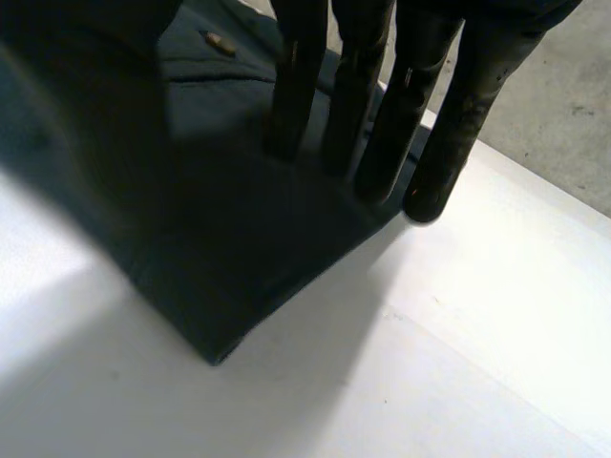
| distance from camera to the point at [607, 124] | 54.4 cm |
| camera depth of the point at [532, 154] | 59.9 cm |
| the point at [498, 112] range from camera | 59.6 cm |
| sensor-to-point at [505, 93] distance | 58.2 cm |
